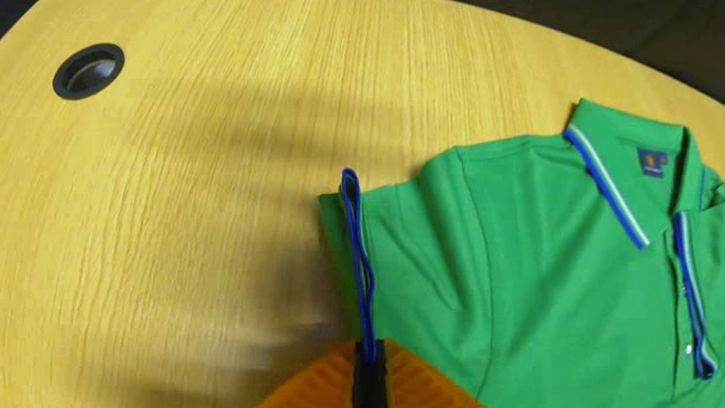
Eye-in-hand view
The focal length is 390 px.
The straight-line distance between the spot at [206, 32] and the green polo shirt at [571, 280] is twenty-nine centimetres.
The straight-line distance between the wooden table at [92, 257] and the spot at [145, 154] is seven centimetres.
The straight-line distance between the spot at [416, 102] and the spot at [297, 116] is seven centimetres.
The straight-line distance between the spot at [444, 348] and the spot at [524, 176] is twelve centimetres.
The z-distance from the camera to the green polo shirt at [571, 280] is nineteen centimetres.
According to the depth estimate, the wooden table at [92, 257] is fifteen centimetres from the camera.
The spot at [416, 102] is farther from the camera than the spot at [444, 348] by six centimetres.
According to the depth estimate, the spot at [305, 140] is twenty centimetres from the camera.
